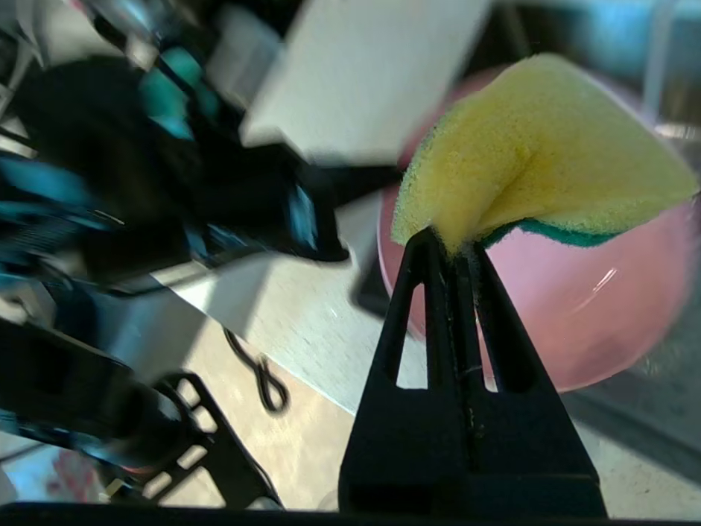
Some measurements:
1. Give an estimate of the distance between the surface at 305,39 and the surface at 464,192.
26.0 in
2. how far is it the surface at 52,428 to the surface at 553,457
20.4 in
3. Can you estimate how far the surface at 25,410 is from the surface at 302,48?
21.3 in
